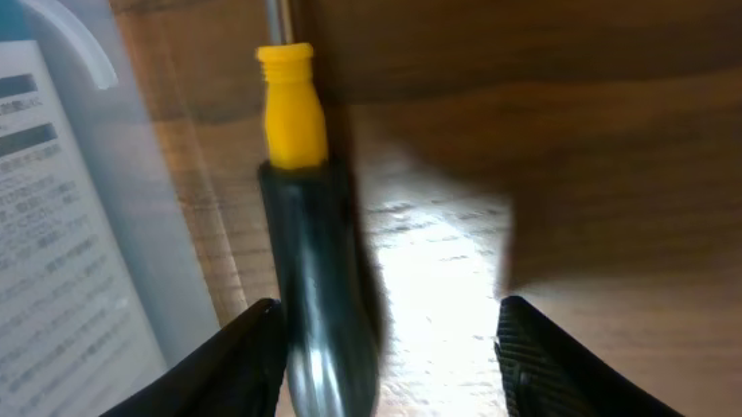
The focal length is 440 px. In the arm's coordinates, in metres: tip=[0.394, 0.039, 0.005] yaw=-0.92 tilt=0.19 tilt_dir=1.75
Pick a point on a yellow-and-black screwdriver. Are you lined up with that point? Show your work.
Yellow-and-black screwdriver: pixel (303, 176)
Where the gripper would land: (394, 292)
Gap right in the picture ≈ -0.016 m
Gap up in the picture ≈ 0.035 m
Picture right, in the arm's axes = (cos(yaw), sin(yaw)) = (cos(-0.92), sin(-0.92)) = (0.606, -0.796)
Picture up, in the arm's axes = (-sin(yaw), cos(yaw)) = (0.796, 0.606)
Move = gap right * picture right + gap up * picture up = -0.016 * (0.606, -0.796) + 0.035 * (0.796, 0.606) = (0.018, 0.034) m
New position = tip + move = (0.394, 0.039) + (0.018, 0.034) = (0.412, 0.073) m
Distance to move = sqrt(0.018^2 + 0.034^2) = 0.038 m
Lined up (within 0.02 m)? 0.038 >= 0.02, so no
